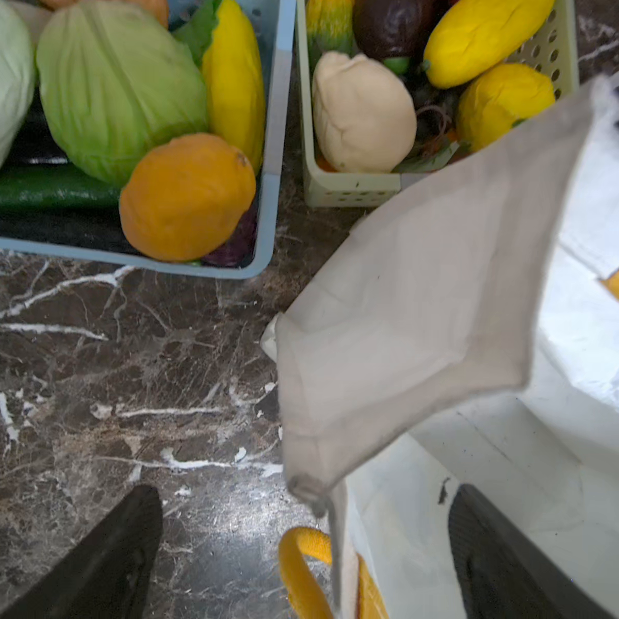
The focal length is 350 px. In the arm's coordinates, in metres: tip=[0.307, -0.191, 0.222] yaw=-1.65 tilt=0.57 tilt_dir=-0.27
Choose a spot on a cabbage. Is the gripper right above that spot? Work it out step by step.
Cabbage: at (123, 97)
Spot straight below the gripper: (269, 395)
Gap right in the image ≈ -0.087 m
Gap up in the image ≈ 0.170 m
Image right, in the arm's axes = (cos(yaw), sin(yaw)) = (cos(-1.65), sin(-1.65)) = (-0.079, -0.997)
Image up, in the arm's axes = (-sin(yaw), cos(yaw)) = (0.997, -0.079)
Move = gap right × image right + gap up × image up = -0.087 × (-0.079, -0.997) + 0.170 × (0.997, -0.079) = (0.176, 0.073) m
New position = tip + move = (0.307, -0.191) + (0.176, 0.073) = (0.483, -0.118) m
Length of the move = √(0.176² + 0.073²) = 0.191 m
Lined up (within 0.02 m)? 0.191 ≥ 0.02, so no
